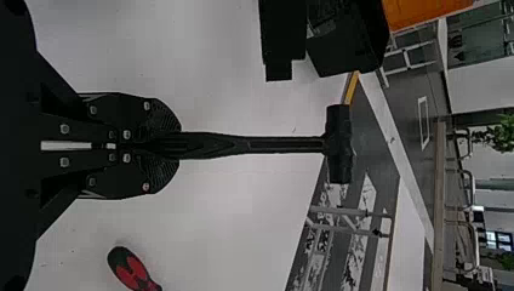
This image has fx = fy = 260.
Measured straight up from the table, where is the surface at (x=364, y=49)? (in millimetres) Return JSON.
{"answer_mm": 135}

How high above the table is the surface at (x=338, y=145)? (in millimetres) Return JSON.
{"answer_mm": 217}

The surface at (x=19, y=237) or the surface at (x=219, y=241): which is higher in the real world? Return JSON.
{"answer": "surface at (x=19, y=237)"}

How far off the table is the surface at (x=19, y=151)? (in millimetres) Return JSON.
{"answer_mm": 170}

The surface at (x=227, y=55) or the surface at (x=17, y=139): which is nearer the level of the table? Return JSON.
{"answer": "surface at (x=227, y=55)"}

